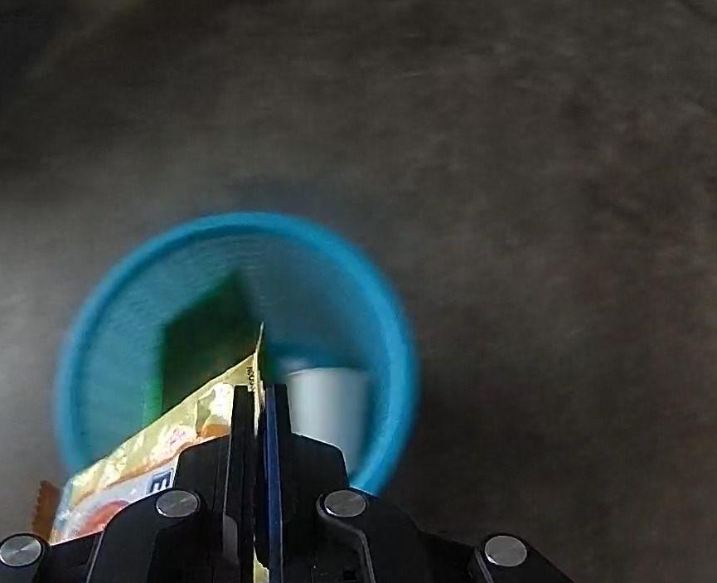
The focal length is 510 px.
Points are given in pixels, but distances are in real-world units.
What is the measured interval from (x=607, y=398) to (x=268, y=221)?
0.404 meters

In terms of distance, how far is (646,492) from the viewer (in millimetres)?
457

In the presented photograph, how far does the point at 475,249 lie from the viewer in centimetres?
58.4

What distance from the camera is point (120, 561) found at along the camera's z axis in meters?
0.062

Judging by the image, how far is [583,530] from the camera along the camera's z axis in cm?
44.8

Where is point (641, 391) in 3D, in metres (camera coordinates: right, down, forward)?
(0.324, 0.109, 0.502)

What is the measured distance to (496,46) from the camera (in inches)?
29.20

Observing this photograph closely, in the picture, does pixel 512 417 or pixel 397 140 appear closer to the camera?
pixel 512 417

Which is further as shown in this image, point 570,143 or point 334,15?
point 334,15

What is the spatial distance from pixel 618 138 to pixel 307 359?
547 mm

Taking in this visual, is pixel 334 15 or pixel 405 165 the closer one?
pixel 405 165

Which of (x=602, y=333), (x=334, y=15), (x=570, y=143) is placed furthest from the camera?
(x=334, y=15)

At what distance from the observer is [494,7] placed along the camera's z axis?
79.3 centimetres

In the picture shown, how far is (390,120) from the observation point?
0.678 m

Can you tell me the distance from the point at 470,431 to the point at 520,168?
34.1cm

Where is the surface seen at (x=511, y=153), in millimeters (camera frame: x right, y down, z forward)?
(210, -180, 644)

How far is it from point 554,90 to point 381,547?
771mm

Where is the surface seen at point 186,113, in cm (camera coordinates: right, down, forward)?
(-25.6, -27.6, 71.6)

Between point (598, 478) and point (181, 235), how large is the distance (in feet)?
1.535

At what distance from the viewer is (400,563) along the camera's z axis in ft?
0.225

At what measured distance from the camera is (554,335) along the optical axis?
536 millimetres

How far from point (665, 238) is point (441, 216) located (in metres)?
0.312

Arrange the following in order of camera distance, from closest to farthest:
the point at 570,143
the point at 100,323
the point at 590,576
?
1. the point at 100,323
2. the point at 590,576
3. the point at 570,143
